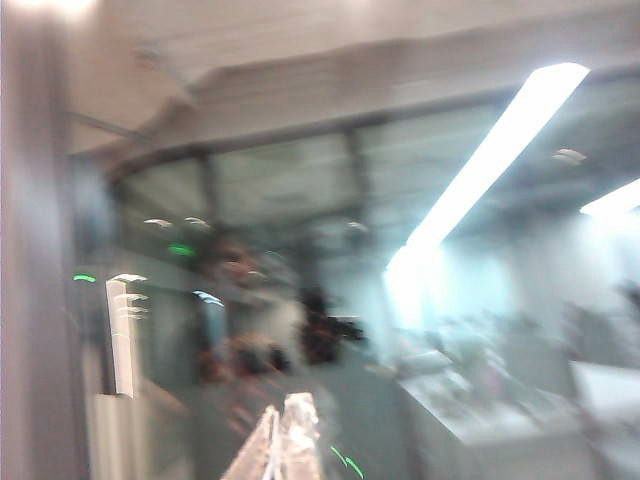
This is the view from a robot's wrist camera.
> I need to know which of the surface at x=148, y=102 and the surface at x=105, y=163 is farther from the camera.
The surface at x=105, y=163.
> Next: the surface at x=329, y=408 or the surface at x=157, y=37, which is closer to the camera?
The surface at x=157, y=37.
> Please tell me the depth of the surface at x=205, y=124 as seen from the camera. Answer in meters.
Roughly 2.71 metres.
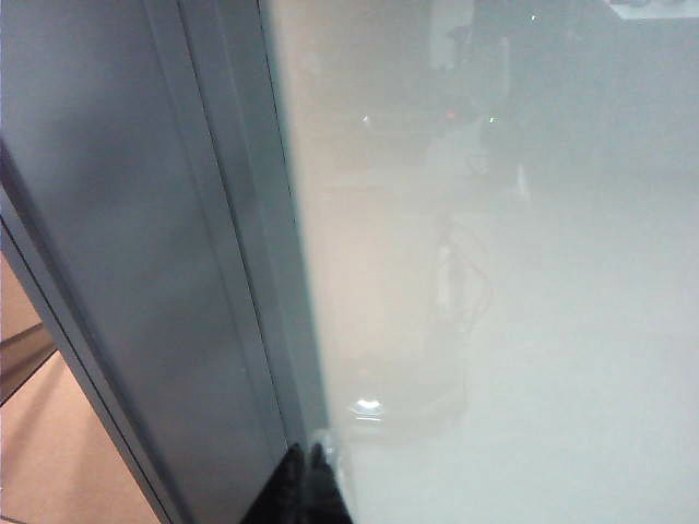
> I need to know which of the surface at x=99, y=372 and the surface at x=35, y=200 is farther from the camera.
The surface at x=99, y=372.
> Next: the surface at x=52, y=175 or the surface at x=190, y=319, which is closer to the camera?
The surface at x=52, y=175.
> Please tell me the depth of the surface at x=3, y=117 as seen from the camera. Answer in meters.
Roughly 0.42 metres.
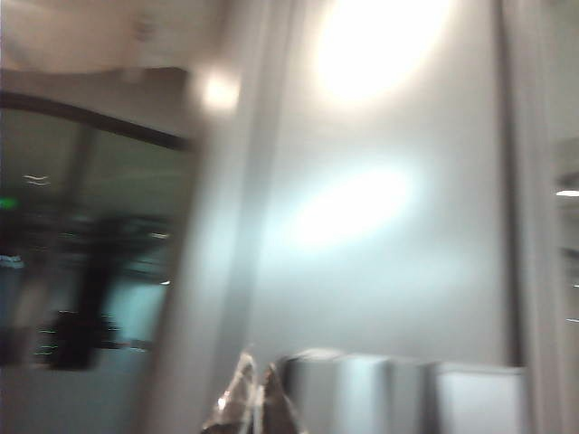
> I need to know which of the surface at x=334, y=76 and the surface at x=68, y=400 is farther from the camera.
The surface at x=68, y=400.
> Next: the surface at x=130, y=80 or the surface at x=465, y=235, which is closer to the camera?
The surface at x=465, y=235.
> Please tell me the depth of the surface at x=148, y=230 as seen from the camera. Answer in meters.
Roughly 2.79 metres.
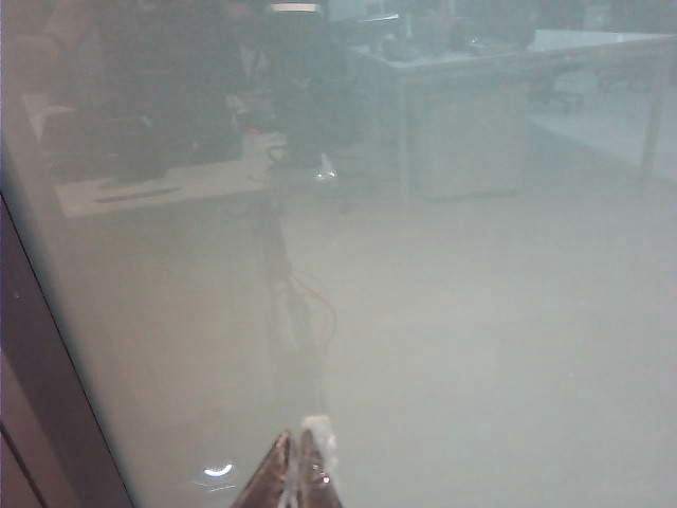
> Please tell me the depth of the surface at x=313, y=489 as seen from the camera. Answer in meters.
Roughly 0.08 metres.
